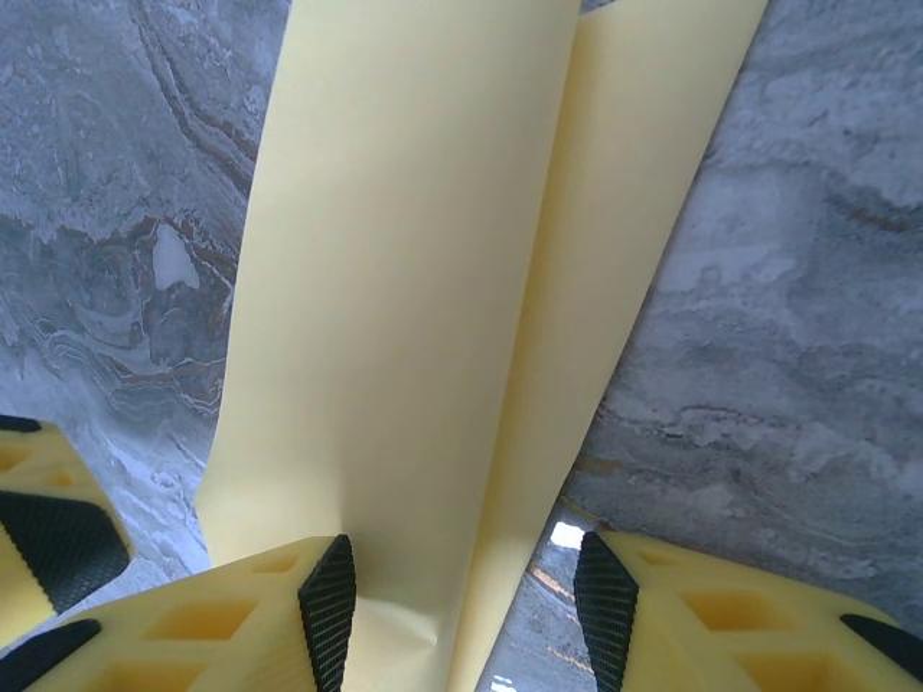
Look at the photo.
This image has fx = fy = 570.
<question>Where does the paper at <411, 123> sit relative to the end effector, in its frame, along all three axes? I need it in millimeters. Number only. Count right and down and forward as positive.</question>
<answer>-10, -65, +33</answer>
